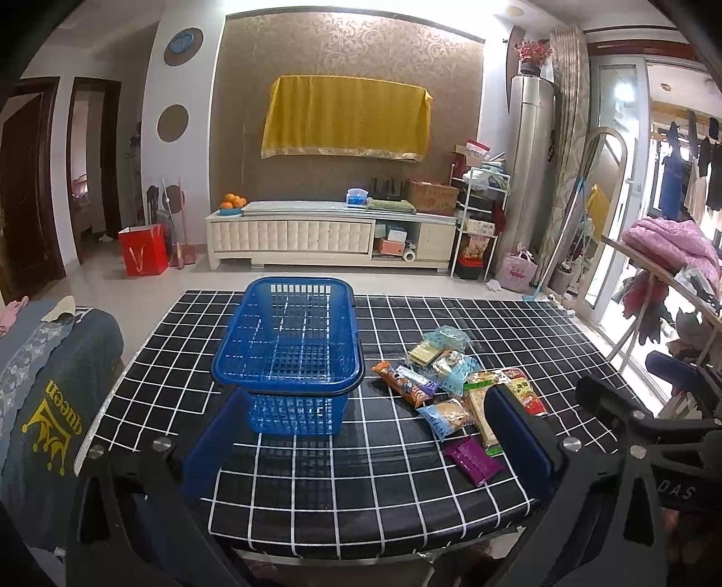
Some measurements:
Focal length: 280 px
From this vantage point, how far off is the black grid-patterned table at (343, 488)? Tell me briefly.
Looking through the camera, the black grid-patterned table at (343, 488) is about 0.28 m away.
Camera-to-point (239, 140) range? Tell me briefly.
From the viewpoint of this photo, point (239, 140) is 1.57 m away.
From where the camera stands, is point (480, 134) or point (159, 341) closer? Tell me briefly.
Comparing point (480, 134) with point (159, 341), the nearer to the camera is point (159, 341).
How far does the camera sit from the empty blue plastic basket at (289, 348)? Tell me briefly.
In camera coordinates, the empty blue plastic basket at (289, 348) has a depth of 0.50 m.
